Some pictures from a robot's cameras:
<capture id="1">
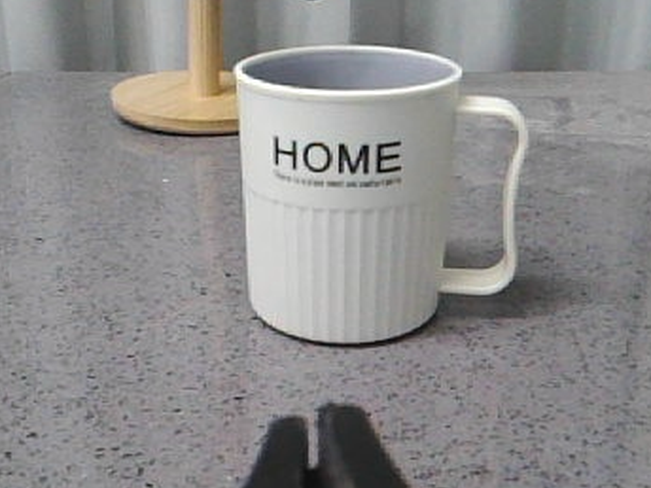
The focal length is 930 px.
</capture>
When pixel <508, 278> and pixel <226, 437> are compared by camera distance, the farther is pixel <508, 278>.
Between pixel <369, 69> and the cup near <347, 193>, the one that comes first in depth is the cup near <347, 193>.
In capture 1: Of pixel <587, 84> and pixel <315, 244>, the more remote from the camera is pixel <587, 84>.
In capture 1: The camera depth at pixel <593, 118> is 0.64 metres.
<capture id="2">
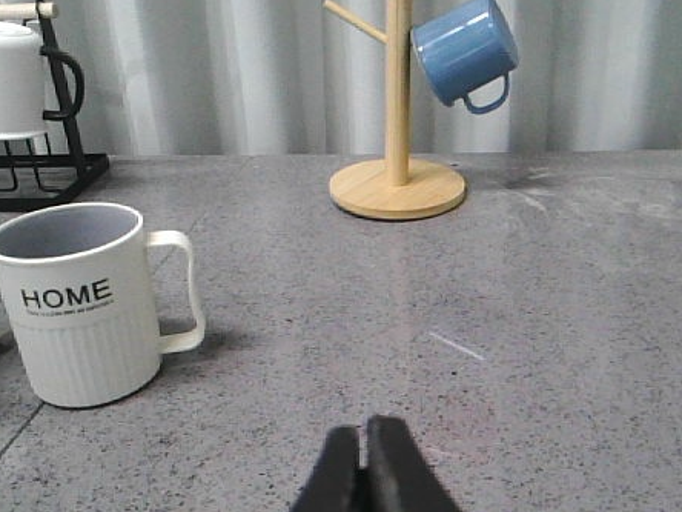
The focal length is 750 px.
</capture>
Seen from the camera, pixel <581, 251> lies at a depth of 0.58 metres.
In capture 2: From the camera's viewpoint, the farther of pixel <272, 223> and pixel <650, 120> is pixel <650, 120>.
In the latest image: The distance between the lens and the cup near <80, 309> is 0.41 metres.
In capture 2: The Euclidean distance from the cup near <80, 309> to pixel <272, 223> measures 0.27 metres.
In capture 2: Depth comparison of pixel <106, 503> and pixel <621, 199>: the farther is pixel <621, 199>.
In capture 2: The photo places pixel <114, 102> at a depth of 0.86 metres.
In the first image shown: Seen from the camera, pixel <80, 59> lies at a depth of 0.78 metres.
